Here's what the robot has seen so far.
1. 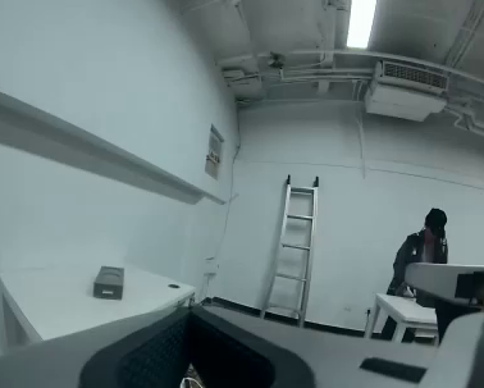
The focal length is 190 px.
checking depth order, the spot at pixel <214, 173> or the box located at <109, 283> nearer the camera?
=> the box located at <109, 283>
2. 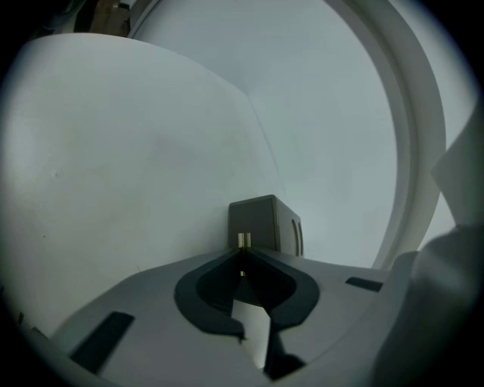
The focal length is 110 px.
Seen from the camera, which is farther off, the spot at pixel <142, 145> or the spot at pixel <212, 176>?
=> the spot at pixel <212, 176>
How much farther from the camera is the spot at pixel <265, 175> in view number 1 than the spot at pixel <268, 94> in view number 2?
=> 248 centimeters
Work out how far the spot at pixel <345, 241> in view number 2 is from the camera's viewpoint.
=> 49 centimeters
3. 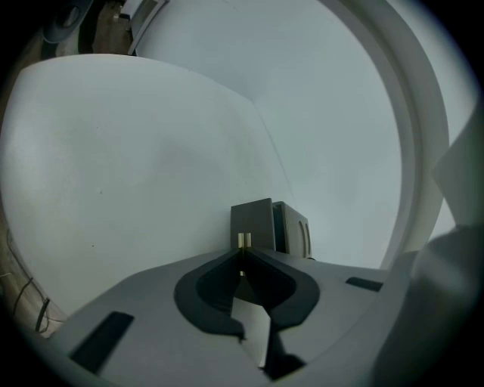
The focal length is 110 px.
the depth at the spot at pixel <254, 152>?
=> 28 centimeters
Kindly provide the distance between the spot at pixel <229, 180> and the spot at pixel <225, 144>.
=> 7 centimeters
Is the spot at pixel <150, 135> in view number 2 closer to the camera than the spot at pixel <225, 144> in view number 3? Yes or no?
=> yes
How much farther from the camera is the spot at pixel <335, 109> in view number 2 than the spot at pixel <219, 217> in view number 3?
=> 14 centimeters
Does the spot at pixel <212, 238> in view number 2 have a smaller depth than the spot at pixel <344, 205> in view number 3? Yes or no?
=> yes
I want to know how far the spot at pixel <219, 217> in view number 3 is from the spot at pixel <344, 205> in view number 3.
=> 58 centimeters
